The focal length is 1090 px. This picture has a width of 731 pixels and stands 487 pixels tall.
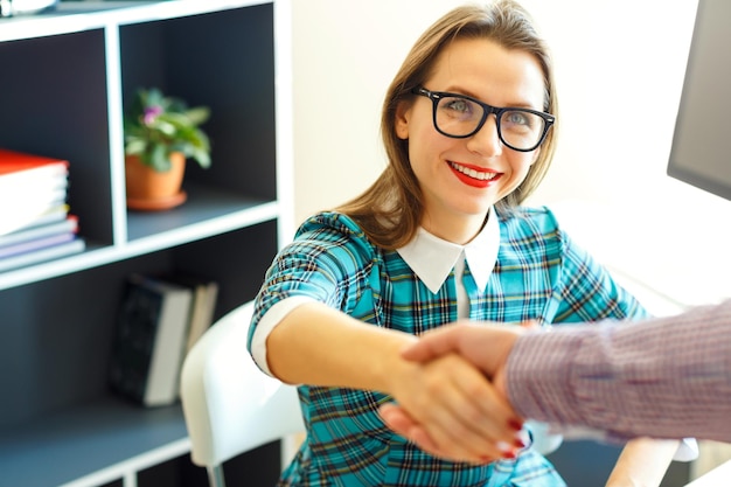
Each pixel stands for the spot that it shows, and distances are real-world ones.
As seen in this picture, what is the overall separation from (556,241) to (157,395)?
111 cm

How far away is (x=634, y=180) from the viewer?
95.7 inches

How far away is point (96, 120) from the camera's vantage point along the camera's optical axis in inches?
79.6

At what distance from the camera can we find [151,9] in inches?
78.7

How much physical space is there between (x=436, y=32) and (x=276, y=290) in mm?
474

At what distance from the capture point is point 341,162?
2877 millimetres

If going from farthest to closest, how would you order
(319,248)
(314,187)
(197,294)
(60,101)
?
(314,187) → (197,294) → (60,101) → (319,248)

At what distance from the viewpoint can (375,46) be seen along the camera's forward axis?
272 centimetres

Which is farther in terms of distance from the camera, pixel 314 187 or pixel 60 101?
pixel 314 187

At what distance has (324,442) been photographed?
62.3 inches

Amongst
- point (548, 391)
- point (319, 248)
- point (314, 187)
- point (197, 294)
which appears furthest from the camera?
point (314, 187)

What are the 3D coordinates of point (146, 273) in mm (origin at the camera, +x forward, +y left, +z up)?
(2584, 519, -72)

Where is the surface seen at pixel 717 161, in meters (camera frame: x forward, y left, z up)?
(1.76, -0.57, 0.13)

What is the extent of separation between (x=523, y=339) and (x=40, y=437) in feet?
5.09

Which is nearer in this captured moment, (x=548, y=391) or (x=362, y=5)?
(x=548, y=391)

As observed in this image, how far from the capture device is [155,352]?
244 cm

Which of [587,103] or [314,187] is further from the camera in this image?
[314,187]

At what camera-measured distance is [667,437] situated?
1.01 meters

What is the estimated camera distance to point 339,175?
289 centimetres

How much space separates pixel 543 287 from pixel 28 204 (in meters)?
0.94

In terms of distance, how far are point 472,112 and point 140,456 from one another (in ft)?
3.74

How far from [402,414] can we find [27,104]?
138cm

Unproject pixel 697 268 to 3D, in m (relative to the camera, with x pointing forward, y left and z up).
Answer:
(2.16, -0.66, -0.05)
